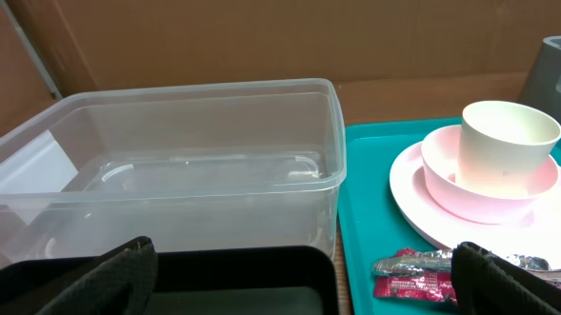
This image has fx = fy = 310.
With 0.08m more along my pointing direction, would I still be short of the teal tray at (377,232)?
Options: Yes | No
Yes
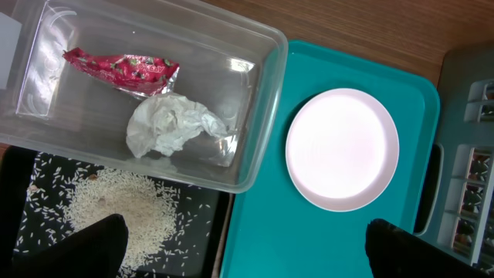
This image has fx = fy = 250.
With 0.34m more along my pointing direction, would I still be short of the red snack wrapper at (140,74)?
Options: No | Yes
No
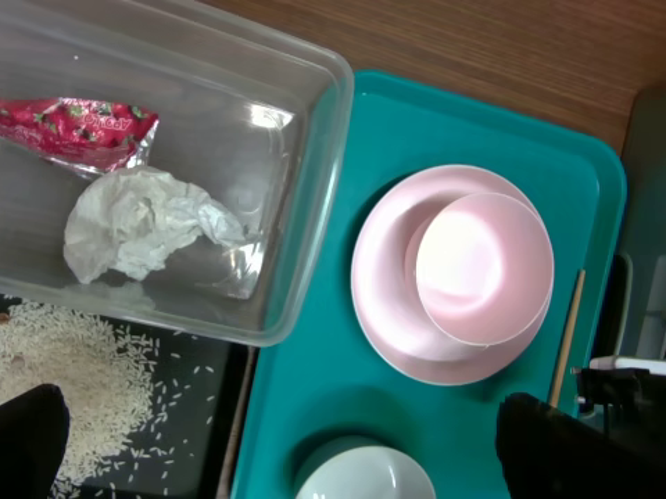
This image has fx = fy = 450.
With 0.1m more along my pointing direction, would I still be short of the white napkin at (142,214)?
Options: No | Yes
Yes
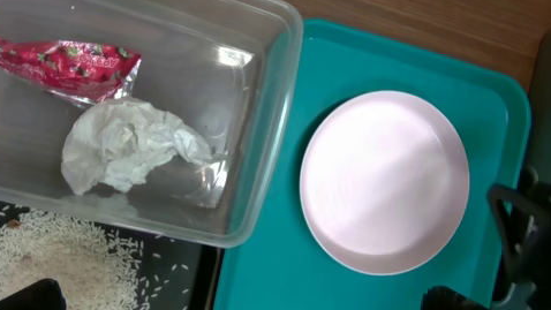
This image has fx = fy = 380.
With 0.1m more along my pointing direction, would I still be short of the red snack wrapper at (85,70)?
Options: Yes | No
Yes
